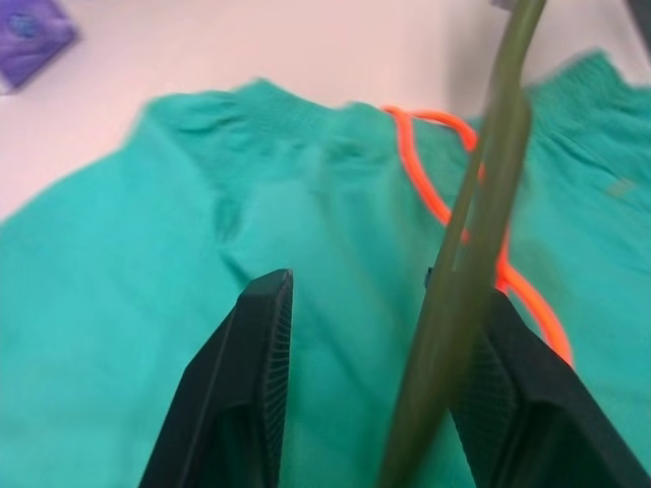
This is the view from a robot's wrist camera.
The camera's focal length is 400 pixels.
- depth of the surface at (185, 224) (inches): 8.1
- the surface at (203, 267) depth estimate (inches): 7.4
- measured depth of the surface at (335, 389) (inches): 5.4
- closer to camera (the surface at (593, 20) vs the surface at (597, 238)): surface at (597, 238)
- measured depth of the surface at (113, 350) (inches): 7.0
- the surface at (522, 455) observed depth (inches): 2.5
